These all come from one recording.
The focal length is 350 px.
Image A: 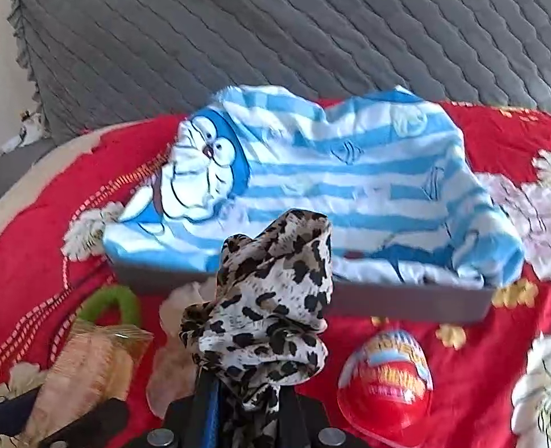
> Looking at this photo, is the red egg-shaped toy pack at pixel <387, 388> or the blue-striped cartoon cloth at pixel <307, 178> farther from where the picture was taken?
The blue-striped cartoon cloth.
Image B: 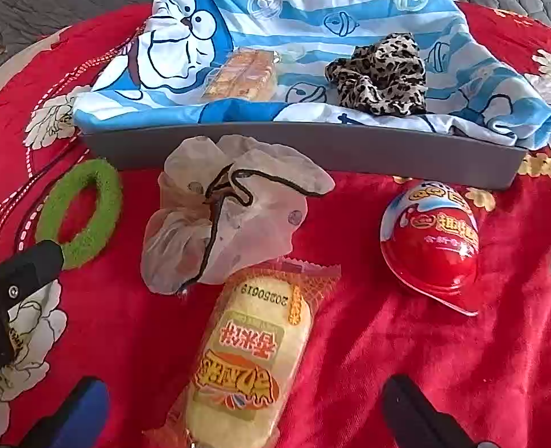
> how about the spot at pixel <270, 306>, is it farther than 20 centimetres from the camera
No.
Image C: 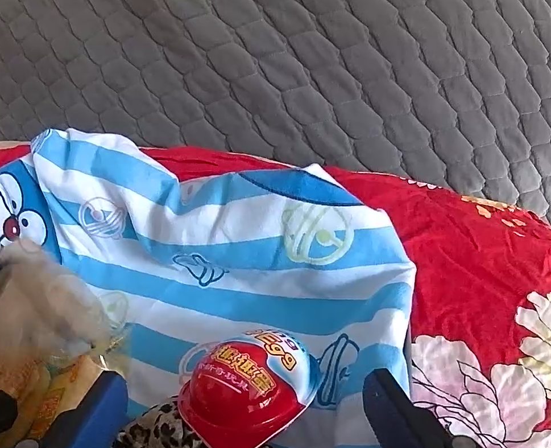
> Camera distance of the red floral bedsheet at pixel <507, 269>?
24.6 centimetres.
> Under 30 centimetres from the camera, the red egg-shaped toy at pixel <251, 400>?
Yes.
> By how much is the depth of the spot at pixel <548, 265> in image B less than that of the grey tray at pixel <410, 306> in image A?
5.9 centimetres.
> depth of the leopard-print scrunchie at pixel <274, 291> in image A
9.0 centimetres.
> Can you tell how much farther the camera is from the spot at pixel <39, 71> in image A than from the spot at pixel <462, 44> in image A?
16.3 centimetres.
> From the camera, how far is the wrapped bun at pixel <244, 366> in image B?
12.6 centimetres.
